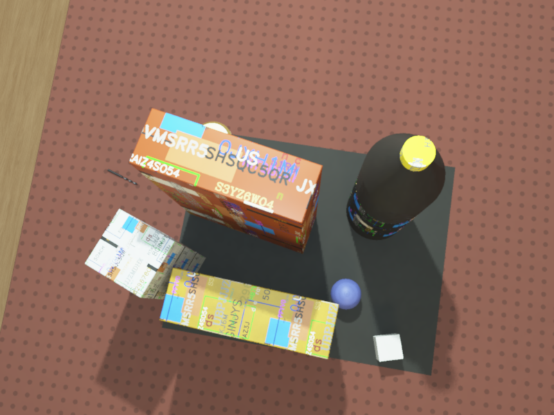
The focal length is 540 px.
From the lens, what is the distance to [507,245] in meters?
0.793

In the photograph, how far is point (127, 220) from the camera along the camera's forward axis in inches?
24.50

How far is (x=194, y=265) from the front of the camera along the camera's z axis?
2.524 ft

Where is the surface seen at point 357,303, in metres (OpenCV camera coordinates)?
(0.113, 0.134, 0.760)

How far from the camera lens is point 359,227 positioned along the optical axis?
0.760 m

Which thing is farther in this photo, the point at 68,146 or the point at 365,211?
the point at 68,146

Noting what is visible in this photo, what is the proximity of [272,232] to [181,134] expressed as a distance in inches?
7.45

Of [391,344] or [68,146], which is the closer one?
[391,344]

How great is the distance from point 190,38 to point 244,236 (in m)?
0.335

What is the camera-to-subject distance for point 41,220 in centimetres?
83.5

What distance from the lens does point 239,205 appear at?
548mm

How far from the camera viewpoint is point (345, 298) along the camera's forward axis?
29.51 inches

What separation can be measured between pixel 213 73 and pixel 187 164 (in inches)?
14.65

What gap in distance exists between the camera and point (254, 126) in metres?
0.846

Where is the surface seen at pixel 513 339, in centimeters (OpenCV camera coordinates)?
(33.4, 18.7, 76.9)

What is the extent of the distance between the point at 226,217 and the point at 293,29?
357mm

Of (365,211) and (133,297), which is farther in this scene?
(133,297)
